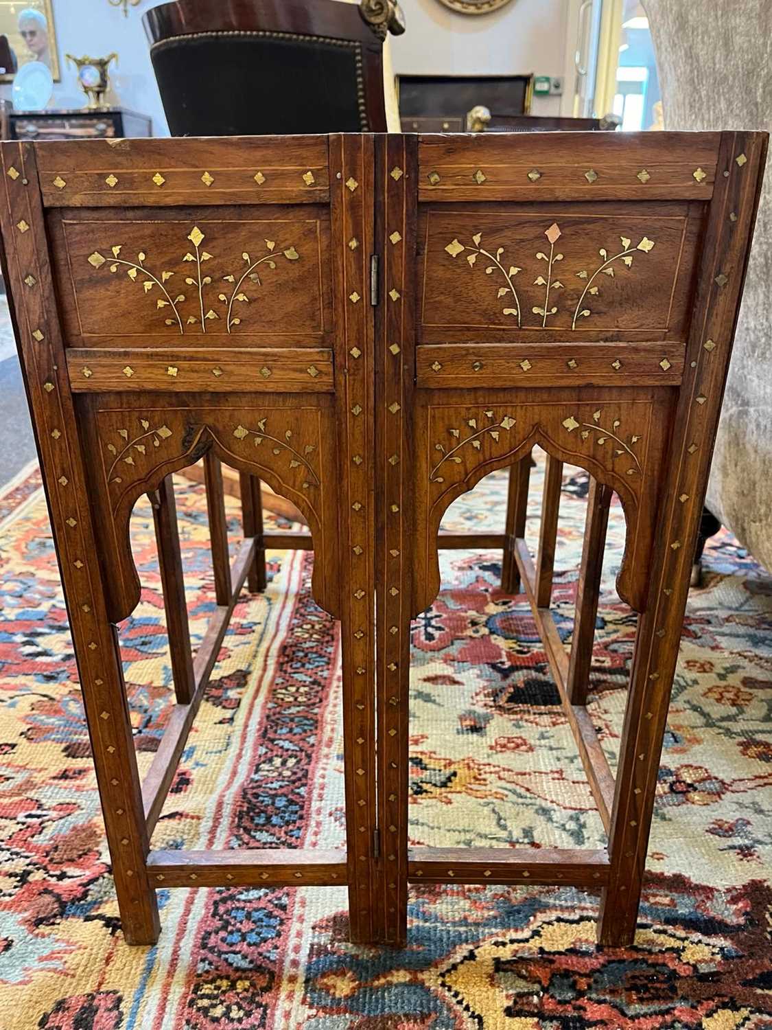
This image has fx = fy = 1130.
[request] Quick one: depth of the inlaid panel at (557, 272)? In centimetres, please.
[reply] 70.0 centimetres
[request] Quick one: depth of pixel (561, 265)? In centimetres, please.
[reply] 69.9 centimetres
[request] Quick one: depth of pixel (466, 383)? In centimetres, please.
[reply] 72.5 centimetres
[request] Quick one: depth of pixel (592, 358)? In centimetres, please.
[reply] 71.9 centimetres
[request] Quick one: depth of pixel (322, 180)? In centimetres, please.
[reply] 67.6 centimetres
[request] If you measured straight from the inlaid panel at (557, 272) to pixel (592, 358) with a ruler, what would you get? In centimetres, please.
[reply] 6.0 centimetres
